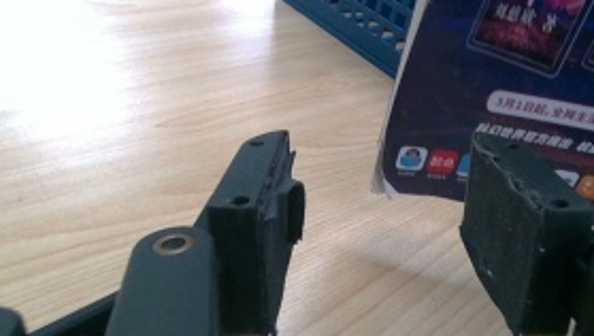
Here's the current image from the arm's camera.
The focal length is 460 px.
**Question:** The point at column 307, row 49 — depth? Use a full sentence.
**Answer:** The distance from the camera to the point at column 307, row 49 is 40.9 cm.

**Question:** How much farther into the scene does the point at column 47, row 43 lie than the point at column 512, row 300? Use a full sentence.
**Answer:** The additional distance from the camera to the point at column 47, row 43, beyond the point at column 512, row 300, is 26.5 cm.

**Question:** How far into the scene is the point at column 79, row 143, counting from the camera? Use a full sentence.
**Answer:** Relative to the camera, the point at column 79, row 143 sits at a depth of 27.1 cm.

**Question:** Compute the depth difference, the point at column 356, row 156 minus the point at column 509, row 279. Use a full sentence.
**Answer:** The point at column 356, row 156 is more remote from the camera than the point at column 509, row 279 by 22.2 cm.

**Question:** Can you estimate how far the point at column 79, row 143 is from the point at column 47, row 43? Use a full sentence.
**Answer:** The segment joining the point at column 47, row 43 and the point at column 79, row 143 has a length of 11.7 cm.

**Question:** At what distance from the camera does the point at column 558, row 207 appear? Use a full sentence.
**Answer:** From where the picture was taken, the point at column 558, row 207 is about 7.2 cm away.

